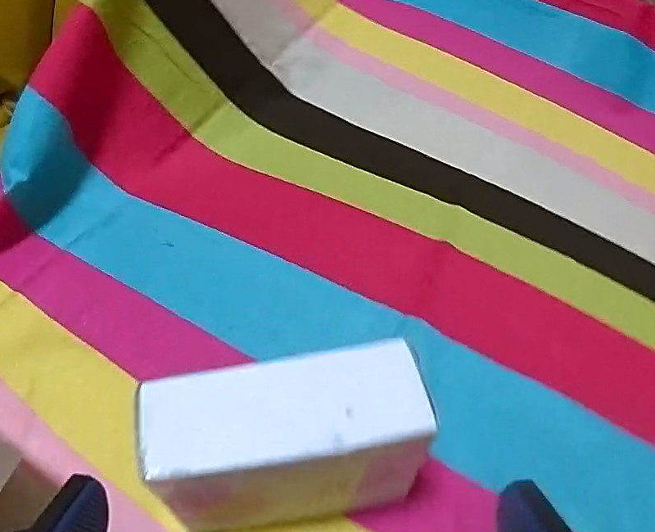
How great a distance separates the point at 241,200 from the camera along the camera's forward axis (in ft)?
1.056

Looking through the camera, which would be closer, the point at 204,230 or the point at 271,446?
the point at 271,446

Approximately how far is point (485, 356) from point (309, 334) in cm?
8.8

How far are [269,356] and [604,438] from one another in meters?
0.166

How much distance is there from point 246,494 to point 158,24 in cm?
33.1

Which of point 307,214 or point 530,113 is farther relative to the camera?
point 530,113

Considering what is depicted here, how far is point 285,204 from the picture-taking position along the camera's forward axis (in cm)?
32.0

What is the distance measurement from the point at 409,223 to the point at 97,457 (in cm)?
22.0

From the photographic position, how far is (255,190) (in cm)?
33.0

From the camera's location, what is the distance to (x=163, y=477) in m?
0.124

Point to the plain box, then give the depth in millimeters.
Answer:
(285, 433), 134 millimeters

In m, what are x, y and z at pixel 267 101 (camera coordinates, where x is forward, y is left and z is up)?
(0.387, 0.046, 0.132)

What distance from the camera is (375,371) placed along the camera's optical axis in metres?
0.150

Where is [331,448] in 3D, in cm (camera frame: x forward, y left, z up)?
(13.2, -0.1, -5.0)

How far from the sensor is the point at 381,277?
0.274 metres

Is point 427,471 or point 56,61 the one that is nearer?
point 427,471

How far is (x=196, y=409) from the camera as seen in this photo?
0.139m

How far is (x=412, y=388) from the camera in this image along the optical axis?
0.145 meters
